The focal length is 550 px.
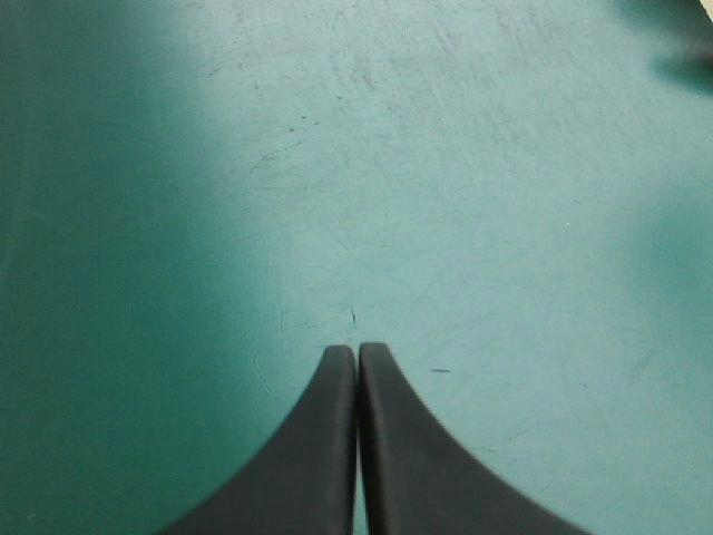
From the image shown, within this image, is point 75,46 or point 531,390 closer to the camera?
point 531,390

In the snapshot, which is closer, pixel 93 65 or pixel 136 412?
pixel 136 412

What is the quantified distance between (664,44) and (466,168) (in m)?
0.194

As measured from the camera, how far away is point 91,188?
314 millimetres

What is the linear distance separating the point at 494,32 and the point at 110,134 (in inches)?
10.55

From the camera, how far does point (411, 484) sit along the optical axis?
0.068m

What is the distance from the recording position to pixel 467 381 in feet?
0.874

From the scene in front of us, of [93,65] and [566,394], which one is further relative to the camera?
[93,65]

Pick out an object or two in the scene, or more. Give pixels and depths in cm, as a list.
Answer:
- teal-green cover (446,167): 33.3 cm

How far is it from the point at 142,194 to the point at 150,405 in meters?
0.120

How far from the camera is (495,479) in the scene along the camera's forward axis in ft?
0.227

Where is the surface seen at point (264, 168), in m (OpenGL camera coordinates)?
(-0.052, 0.042, -0.327)

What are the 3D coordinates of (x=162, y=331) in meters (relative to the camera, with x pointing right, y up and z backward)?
(-0.094, -0.046, -0.274)

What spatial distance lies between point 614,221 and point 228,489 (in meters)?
0.302

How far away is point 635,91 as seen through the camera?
0.372 meters

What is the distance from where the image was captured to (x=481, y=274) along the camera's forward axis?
296 mm

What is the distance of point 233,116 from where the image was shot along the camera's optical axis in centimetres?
34.6

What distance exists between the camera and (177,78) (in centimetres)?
36.1
